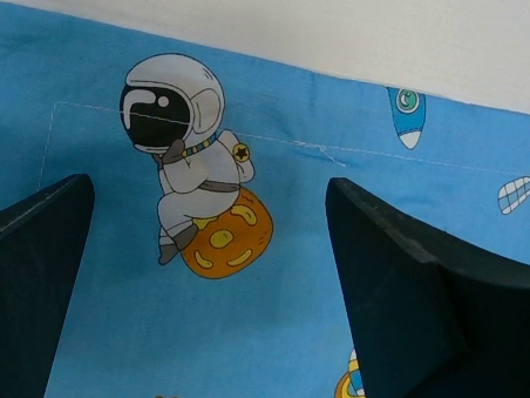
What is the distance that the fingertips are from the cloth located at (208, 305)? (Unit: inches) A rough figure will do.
The Euclidean distance from the gripper fingertips to the cloth is 2 in.
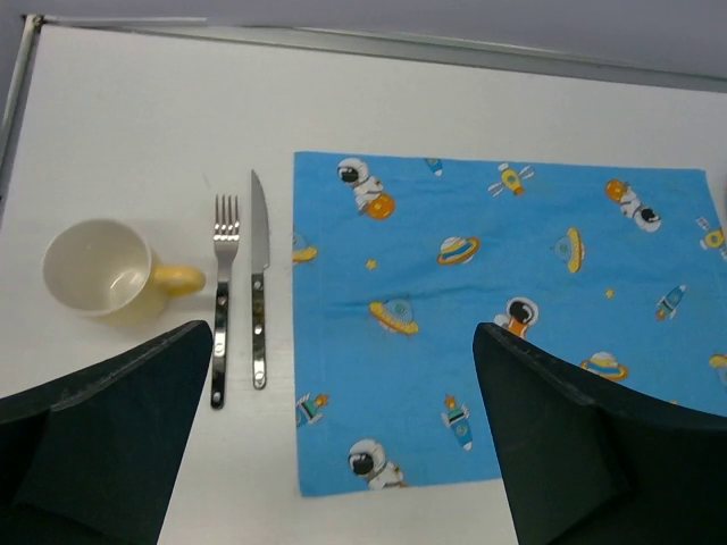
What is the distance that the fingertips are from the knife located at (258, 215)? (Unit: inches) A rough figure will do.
The Euclidean distance from the gripper fingertips to the knife is 14 in.
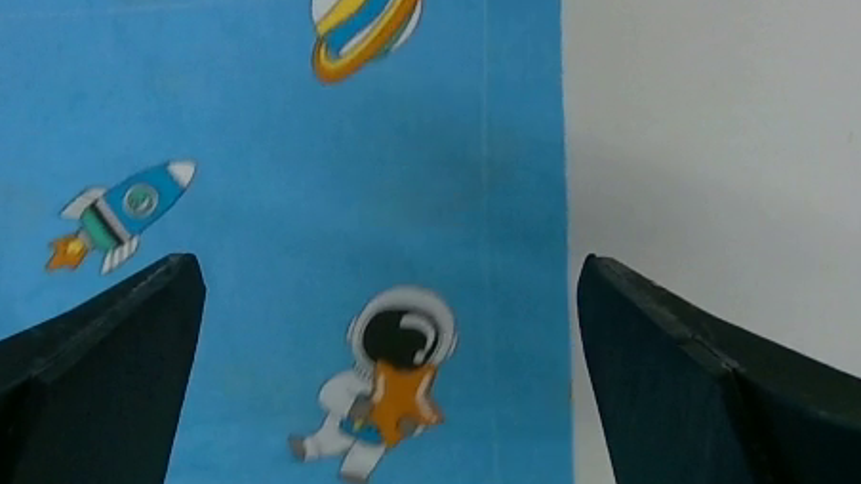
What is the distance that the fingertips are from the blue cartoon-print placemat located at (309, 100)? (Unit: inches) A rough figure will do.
The Euclidean distance from the gripper fingertips to the blue cartoon-print placemat is 5 in.
